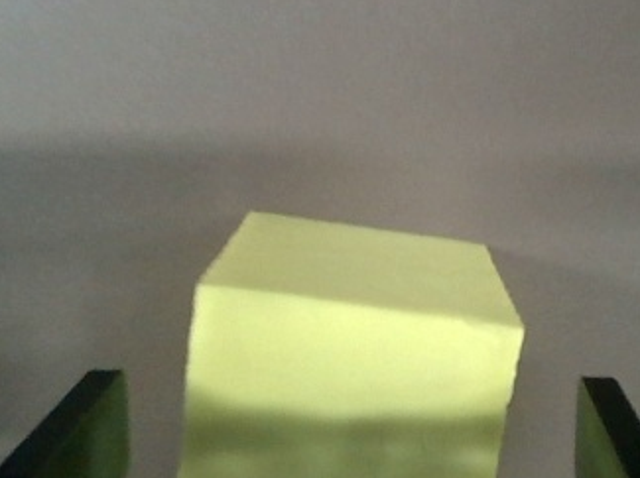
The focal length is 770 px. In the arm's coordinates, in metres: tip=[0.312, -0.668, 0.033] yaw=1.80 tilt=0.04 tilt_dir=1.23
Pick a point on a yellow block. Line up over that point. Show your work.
Yellow block: pixel (347, 404)
Spot straight below the gripper: (354, 414)
Gap right in the picture ≈ -0.001 m
Gap up in the picture ≈ 0.009 m
Picture right, in the arm's axes = (cos(yaw), sin(yaw)) = (cos(1.80), sin(1.80)) = (-0.227, 0.974)
Picture up, in the arm's axes = (-sin(yaw), cos(yaw)) = (-0.974, -0.227)
Move = gap right * picture right + gap up * picture up = -0.001 * (-0.227, 0.974) + 0.009 * (-0.974, -0.227) = (-0.009, -0.003) m
Goal = tip + move = (0.312, -0.668) + (-0.009, -0.003) = (0.303, -0.671) m
Length of the move = sqrt((-0.009)^2 + (-0.003)^2) = 0.009 m
Lined up before moving (within 0.02 m)? 0.009 < 0.02, so yes
